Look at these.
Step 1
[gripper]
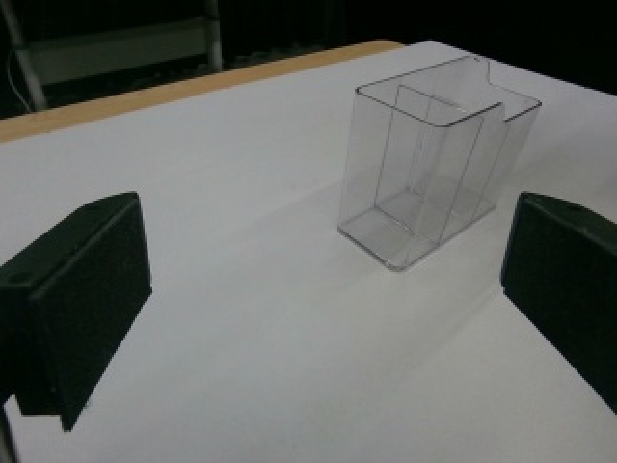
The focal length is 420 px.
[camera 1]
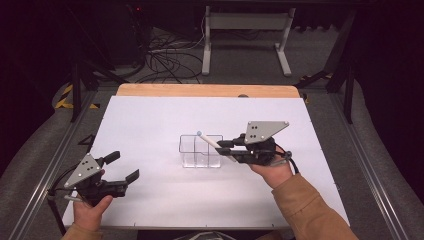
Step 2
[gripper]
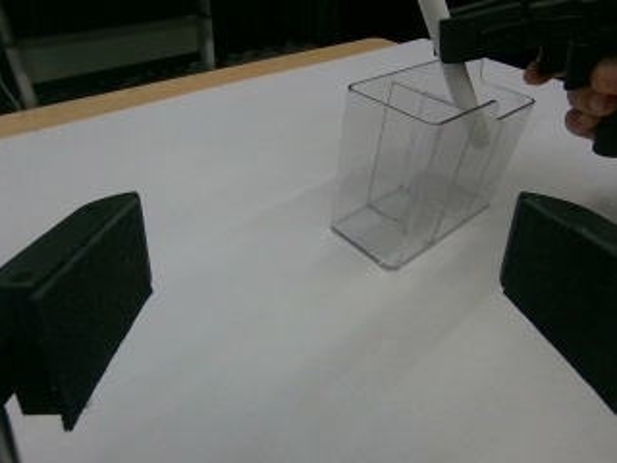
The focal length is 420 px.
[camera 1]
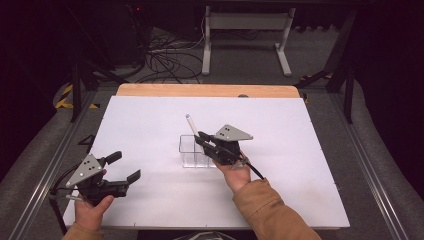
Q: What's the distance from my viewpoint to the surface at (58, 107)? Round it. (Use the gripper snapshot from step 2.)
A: 0.5 meters
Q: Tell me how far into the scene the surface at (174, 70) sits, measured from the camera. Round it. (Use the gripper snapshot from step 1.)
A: 2.1 meters
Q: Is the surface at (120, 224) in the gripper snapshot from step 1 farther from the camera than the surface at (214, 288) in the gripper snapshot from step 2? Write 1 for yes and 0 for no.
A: 0
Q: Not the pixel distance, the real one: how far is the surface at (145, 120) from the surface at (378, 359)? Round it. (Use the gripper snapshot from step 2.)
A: 0.3 meters
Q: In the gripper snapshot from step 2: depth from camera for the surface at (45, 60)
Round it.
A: 1.5 meters
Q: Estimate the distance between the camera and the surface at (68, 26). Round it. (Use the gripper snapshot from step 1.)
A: 1.6 meters
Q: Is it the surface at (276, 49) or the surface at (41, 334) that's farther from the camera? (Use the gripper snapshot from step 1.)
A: the surface at (276, 49)
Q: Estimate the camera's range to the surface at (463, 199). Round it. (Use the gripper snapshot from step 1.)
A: 0.3 meters
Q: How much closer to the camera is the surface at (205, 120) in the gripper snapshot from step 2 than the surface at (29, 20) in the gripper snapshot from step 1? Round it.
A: 1.0 meters
